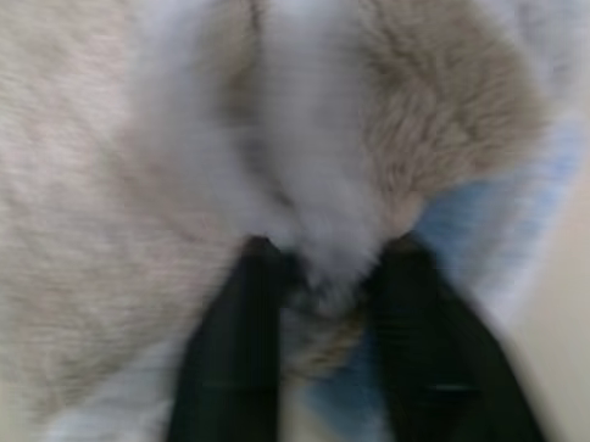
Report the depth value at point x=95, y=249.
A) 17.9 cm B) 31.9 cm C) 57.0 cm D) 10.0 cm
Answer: D)
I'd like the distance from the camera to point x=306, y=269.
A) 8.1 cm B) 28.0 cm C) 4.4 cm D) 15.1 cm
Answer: A)
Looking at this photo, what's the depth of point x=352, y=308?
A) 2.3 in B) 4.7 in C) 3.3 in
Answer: C)
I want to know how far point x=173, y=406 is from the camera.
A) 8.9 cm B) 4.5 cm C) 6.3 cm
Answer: C)
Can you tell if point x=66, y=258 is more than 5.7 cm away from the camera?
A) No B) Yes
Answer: B)
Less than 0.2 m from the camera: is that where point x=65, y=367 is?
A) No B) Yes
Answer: B)
